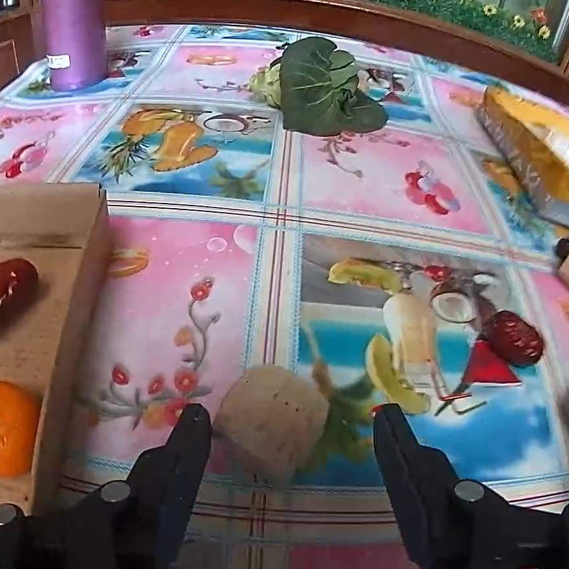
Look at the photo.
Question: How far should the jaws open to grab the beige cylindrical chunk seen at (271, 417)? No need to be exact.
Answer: around 3 cm

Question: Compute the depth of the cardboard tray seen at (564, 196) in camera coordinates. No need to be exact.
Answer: around 24 cm

